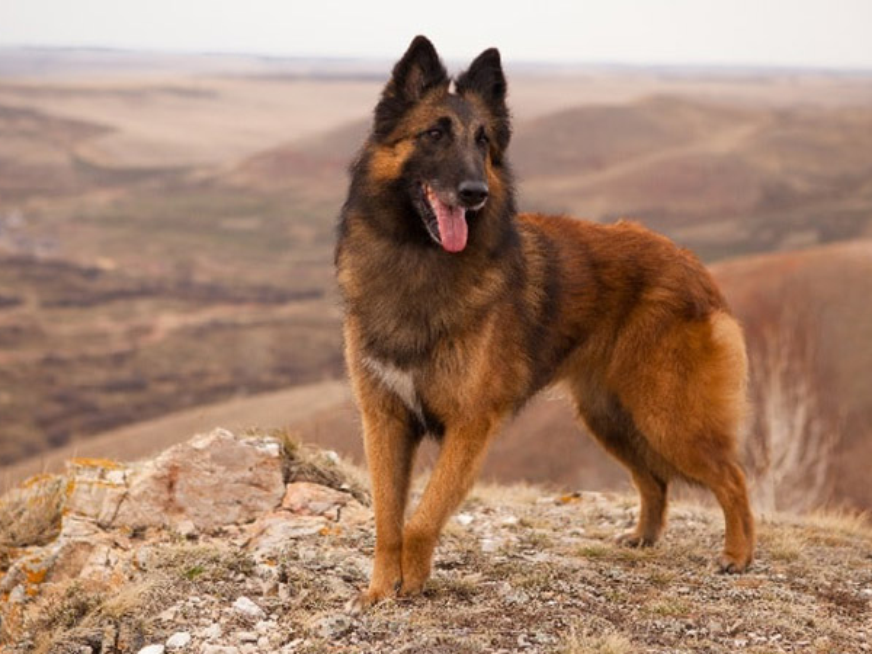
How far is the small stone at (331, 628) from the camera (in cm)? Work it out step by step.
Edge pixels: (313, 630), (353, 623)
Real size ≈ 27.3 cm
Apparent size = √((353 - 313)² + (630 - 623)²) = 41 px
Focal length ≈ 1060 px
Depth = focal length × real size / apparent size = 1060 × 27.3 / 41 = 705.8 cm
